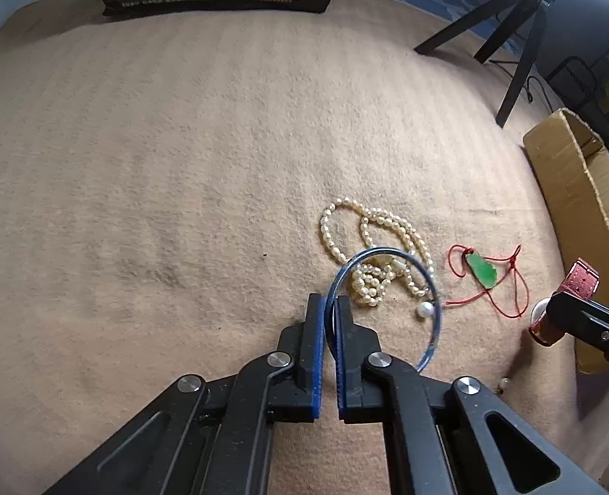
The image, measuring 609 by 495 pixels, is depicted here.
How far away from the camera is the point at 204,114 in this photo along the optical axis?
0.154m

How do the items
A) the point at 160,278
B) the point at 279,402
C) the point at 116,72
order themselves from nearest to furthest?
the point at 279,402 < the point at 160,278 < the point at 116,72

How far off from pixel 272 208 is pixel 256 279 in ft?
0.124

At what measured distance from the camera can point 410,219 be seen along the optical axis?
0.162 meters

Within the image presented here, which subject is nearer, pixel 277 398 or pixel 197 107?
pixel 277 398

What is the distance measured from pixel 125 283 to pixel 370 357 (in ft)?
0.369

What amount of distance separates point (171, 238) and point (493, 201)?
22.1cm

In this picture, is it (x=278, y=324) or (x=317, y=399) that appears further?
(x=278, y=324)

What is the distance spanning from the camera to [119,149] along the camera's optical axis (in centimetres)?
13.5

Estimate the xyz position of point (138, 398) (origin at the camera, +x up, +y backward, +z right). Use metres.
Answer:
(-0.070, -0.103, -0.077)

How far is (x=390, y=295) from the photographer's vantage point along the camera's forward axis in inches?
5.70

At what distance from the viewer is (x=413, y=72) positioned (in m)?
0.217

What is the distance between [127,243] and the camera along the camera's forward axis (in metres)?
0.123

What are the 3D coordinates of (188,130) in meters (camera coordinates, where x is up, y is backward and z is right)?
(0.067, -0.148, -0.069)

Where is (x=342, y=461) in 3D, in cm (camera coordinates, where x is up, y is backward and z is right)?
(-10.6, -11.1, 1.6)

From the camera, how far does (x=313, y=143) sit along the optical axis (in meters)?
0.163

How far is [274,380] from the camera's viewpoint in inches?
2.99

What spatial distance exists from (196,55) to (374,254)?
190 millimetres

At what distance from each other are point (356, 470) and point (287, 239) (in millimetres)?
125

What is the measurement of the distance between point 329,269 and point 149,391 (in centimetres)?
10.7

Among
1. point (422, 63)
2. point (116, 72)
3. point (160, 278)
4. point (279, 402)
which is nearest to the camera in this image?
point (279, 402)

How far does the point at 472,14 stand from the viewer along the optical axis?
0.180 m

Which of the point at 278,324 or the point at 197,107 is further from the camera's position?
the point at 197,107
